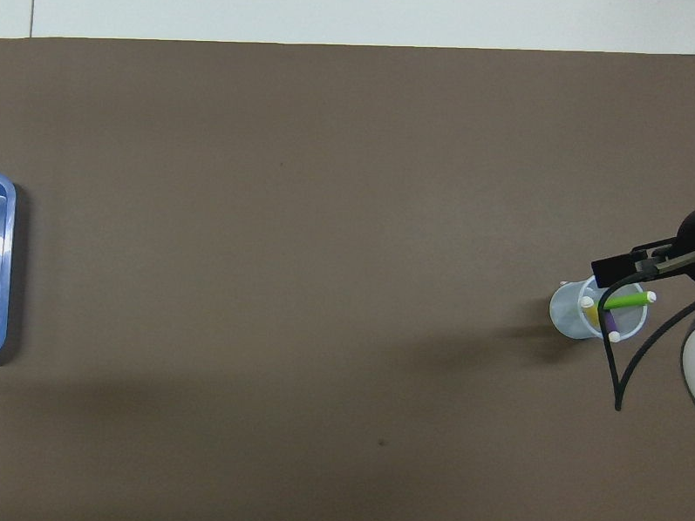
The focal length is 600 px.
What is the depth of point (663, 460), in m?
0.85
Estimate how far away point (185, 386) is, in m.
0.86
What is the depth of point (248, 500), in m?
0.83
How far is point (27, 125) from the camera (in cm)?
90.1
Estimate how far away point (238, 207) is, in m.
0.90
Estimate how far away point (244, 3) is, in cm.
94.2
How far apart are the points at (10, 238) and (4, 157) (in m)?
0.13
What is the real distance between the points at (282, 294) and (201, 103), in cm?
32.4
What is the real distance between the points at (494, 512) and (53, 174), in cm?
80.7
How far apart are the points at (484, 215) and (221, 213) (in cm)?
39.5
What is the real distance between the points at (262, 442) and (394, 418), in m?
0.19
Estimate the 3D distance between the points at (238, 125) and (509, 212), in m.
0.43
